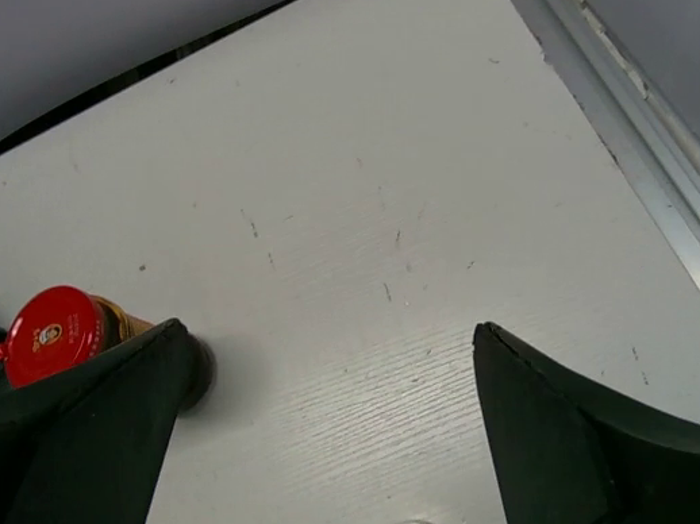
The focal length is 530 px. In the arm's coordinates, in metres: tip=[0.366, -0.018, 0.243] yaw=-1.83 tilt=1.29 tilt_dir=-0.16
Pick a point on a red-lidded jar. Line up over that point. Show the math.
Red-lidded jar: at (65, 326)
Spot straight below the gripper: (451, 423)
Offset right in the picture ≈ -0.199 m
Offset up in the picture ≈ 0.044 m
Picture right, in the arm's axes = (cos(yaw), sin(yaw)) = (cos(-1.83), sin(-1.83)) = (-0.256, -0.967)
Picture up, in the arm's axes = (-sin(yaw), cos(yaw)) = (0.967, -0.256)
Move = offset right × picture right + offset up × picture up = -0.199 × (-0.256, -0.967) + 0.044 × (0.967, -0.256) = (0.093, 0.181) m
New position = tip + move = (0.366, -0.018) + (0.093, 0.181) = (0.459, 0.163) m
Length of the move = √(0.093² + 0.181²) = 0.203 m
Lined up to begin with (within 0.02 m)? 0.203 ≥ 0.02, so no
